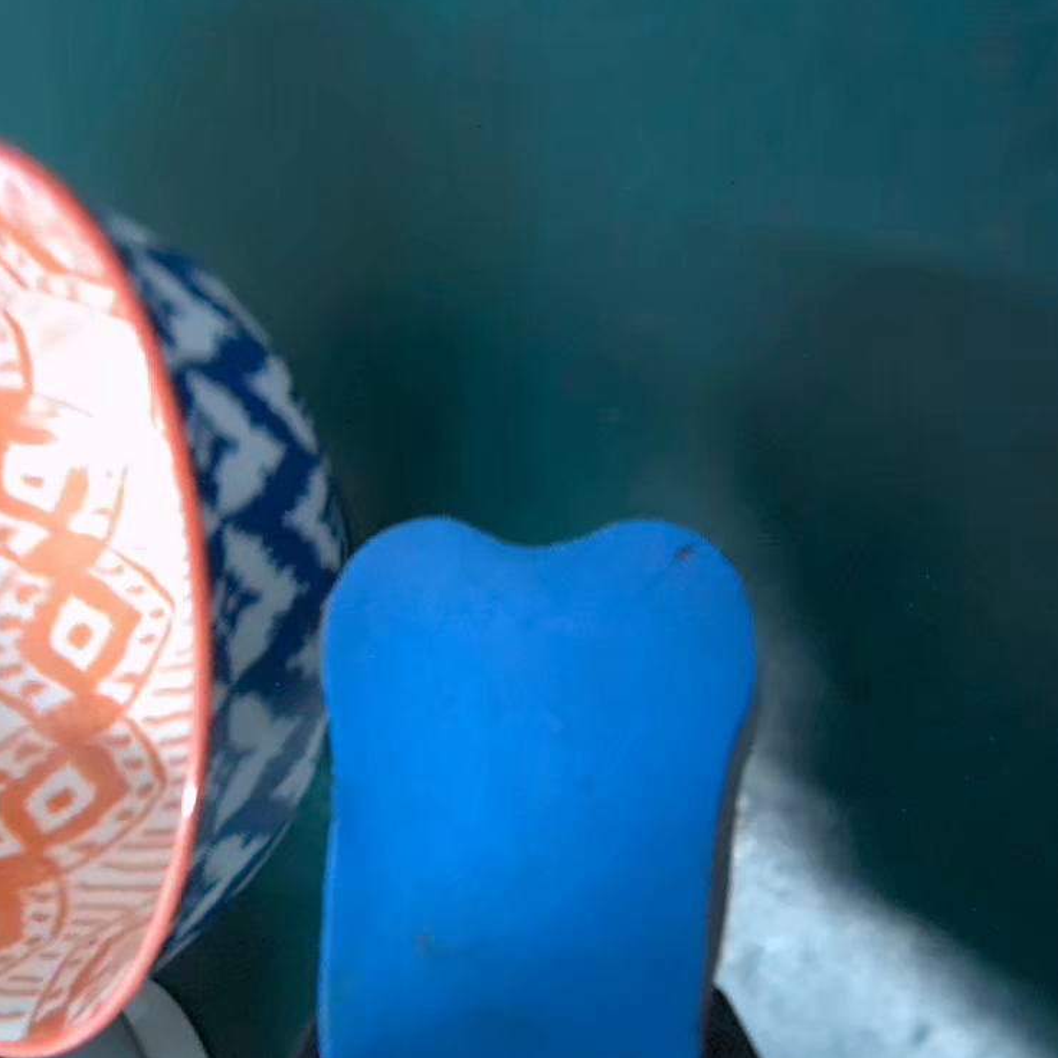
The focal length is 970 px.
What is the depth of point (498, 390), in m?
0.149
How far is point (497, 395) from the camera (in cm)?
15.0
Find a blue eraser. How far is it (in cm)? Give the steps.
Location: (539, 685)
Opposite edges: (323, 957), (710, 962)
Size in the image = sqrt((710 - 323)^2 + (962 - 957)^2) = 387 px
Real size ≈ 3.0 cm
Depth = focal length * real size / size in the image = 970 * 3.0 / 387 = 7.5 cm
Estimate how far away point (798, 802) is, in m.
0.124
